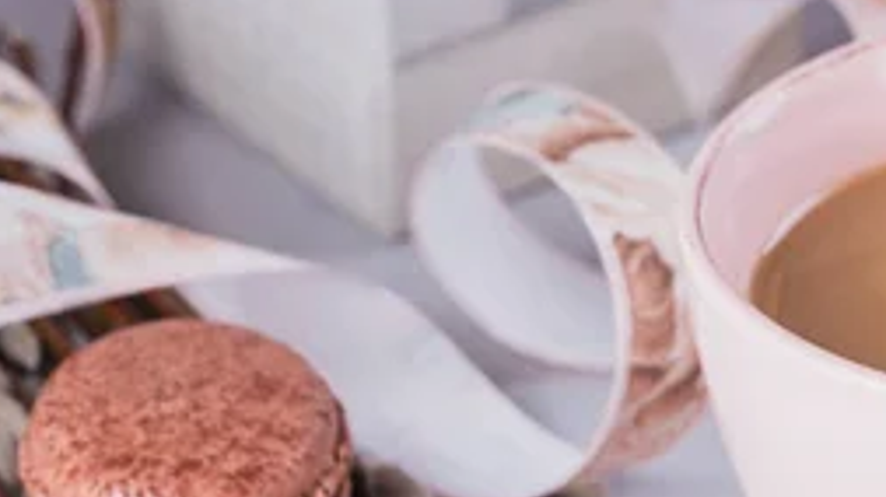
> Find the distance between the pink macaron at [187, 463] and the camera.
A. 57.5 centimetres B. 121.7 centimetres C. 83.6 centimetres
A
